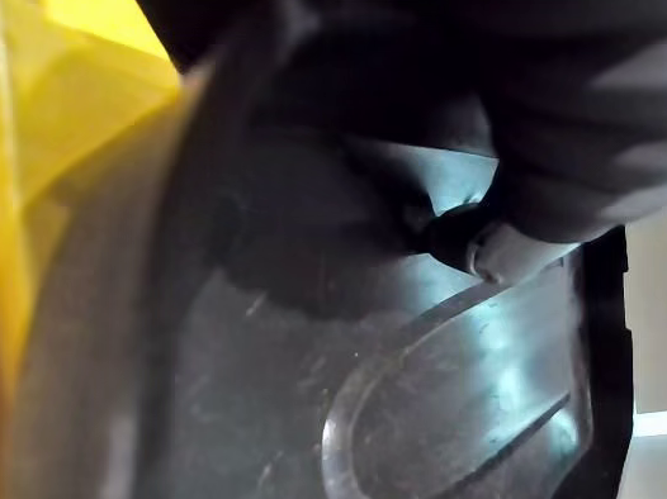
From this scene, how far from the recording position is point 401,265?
104mm

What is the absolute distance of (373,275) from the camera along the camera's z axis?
0.099 meters

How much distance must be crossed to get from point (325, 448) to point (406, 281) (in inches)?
1.85

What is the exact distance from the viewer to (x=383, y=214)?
3.95 inches

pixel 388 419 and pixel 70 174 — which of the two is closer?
pixel 70 174

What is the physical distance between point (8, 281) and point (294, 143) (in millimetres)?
58

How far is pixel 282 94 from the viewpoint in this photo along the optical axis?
8.2 cm

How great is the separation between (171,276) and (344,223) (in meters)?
0.042

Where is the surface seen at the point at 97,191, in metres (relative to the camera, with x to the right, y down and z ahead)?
(-0.037, -0.009, 0.065)

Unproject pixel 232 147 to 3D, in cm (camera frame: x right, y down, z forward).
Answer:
(-2.0, -2.0, 7.9)

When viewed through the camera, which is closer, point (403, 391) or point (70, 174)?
point (70, 174)

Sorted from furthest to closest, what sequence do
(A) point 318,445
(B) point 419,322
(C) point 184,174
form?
(B) point 419,322 > (A) point 318,445 > (C) point 184,174

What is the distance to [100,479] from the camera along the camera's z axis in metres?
0.050

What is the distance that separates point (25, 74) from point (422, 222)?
90 mm

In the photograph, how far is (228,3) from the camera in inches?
2.76

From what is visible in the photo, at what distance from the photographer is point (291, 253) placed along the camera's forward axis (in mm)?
86

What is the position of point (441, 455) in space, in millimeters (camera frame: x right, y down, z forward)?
(32, 61, 112)

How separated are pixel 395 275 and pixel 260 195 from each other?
41 millimetres

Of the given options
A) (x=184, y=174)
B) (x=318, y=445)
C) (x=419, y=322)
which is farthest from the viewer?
(x=419, y=322)

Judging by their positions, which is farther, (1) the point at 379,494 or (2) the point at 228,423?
(1) the point at 379,494

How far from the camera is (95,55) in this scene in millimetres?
86

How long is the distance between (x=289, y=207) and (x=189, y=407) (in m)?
0.044

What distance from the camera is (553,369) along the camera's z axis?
15.5 centimetres
